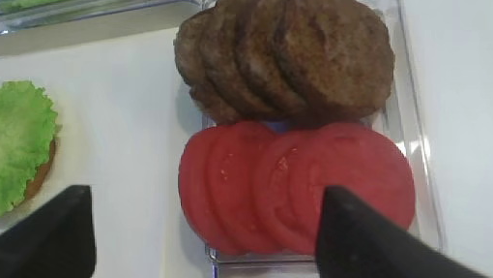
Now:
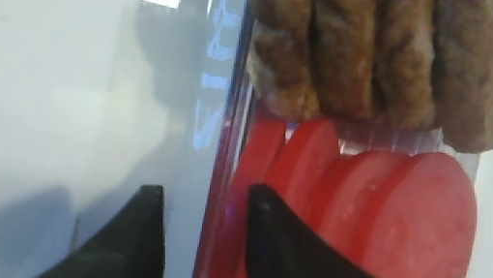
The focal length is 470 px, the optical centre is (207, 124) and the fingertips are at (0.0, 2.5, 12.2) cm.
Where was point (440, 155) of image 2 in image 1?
[339, 124]
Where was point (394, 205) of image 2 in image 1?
[308, 155]
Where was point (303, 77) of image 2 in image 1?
[215, 100]
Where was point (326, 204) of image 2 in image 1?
[258, 161]
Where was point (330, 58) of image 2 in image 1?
[221, 88]
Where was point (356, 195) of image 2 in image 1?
[282, 155]
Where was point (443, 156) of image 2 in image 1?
[344, 124]
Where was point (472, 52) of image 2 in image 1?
[290, 62]
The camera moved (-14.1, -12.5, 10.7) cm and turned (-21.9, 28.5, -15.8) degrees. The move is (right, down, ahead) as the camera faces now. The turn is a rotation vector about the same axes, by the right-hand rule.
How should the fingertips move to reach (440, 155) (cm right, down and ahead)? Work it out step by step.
Same point in image 1: (339, 124)
Lens distortion: small
With the camera's turn undone = (339, 124) rotated by (21.9, -28.5, 15.8) degrees = (122, -60)
Shift in x = 122 - 440 = -318 px
Pixels from centre = 122 - 207 = -85 px
Depth = (focal length × move right - pixels from centre × move ahead) / shift = (470 × (-14.1) - (-85) × 10.7) / (-318) = (-6627 - (-909.5)) / (-318) = -5717.5 / (-318) = 18.0 cm
Right of the camera = (x - centre x) × depth / focal length = (440 - 207) × 18.0 / 470 = 8.9 cm
Down from the camera = (y - centre y) × depth / focal length = (155 - 124) × 18.0 / 470 = 1.2 cm
From the fingertips = (right, down, depth) - fingertips = (8.9, 1.2, 18.0) - (0.0, 2.5, 12.2) = (8.9, -1.3, 5.8) cm
If I closed now, would that point be between the fingertips? no
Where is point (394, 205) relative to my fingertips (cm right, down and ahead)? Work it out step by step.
Same point in image 1: (308, 155)
Lens distortion: small
With the camera's turn undone = (308, 155) rotated by (21.9, -28.5, 15.8) degrees = (82, -39)
Shift in x = 82 - 394 = -312 px
Pixels from centre = 82 - 207 = -125 px
Depth = (focal length × move right - pixels from centre × move ahead) / shift = (470 × (-14.1) - (-125) × 10.7) / (-312) = (-6627 - (-1337.5)) / (-312) = -5289.5 / (-312) = 17.0 cm
Right of the camera = (x - centre x) × depth / focal length = (394 - 207) × 17.0 / 470 = 6.8 cm
Down from the camera = (y - centre y) × depth / focal length = (205 - 124) × 17.0 / 470 = 2.9 cm
From the fingertips = (right, down, depth) - fingertips = (6.8, 2.9, 17.0) - (0.0, 2.5, 12.2) = (6.8, 0.4, 4.8) cm
If I closed now, would that point be between the fingertips? no
